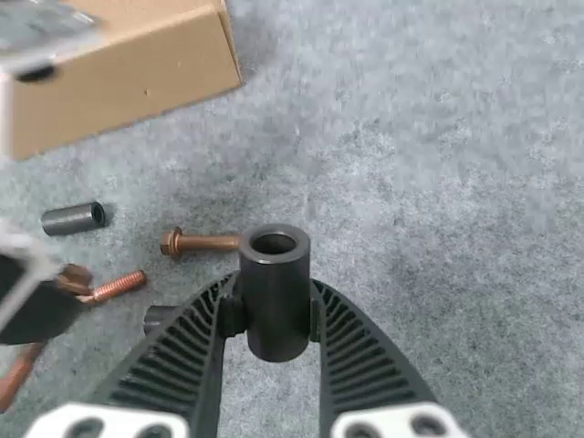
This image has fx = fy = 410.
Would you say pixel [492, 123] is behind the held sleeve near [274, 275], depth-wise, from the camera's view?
Yes
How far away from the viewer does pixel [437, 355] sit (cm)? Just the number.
22.0
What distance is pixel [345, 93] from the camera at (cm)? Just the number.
30.7
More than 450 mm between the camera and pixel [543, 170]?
No
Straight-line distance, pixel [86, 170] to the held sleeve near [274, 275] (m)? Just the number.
0.251
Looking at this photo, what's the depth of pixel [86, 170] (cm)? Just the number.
30.2
